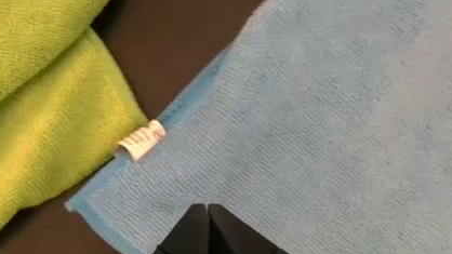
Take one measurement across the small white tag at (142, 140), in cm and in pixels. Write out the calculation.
Actual span ~ 2.1 cm
Edges: (126, 152), (163, 126)
Apparent span = sqrt((163 - 126)**2 + (152 - 126)**2) = 45 px
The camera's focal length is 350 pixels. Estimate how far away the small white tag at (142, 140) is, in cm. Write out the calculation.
Depth = focal length * actual span / apparent span = 350 * 2.1 / 45 = 16.3 cm
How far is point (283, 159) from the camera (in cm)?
17.5
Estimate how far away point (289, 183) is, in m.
0.17
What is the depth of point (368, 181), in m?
0.17
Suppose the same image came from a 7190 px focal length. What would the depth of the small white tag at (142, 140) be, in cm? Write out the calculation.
Depth = focal length * actual span / apparent span = 7190 * 2.1 / 45 = 335.5 cm
